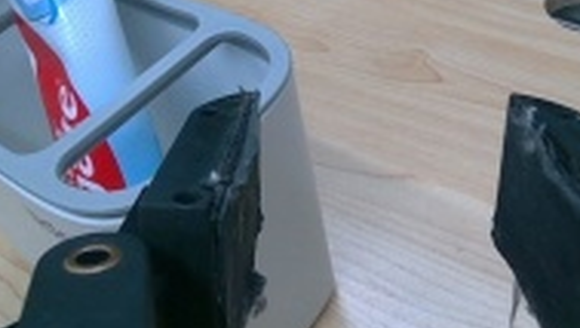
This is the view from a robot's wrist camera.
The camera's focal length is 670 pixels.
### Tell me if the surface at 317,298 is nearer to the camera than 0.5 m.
yes

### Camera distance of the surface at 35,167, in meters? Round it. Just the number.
0.17

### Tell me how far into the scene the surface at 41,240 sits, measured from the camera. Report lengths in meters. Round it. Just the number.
0.22

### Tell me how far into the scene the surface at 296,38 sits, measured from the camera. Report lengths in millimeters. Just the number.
372

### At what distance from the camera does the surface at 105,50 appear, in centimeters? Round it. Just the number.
20

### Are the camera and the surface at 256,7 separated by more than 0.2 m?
yes

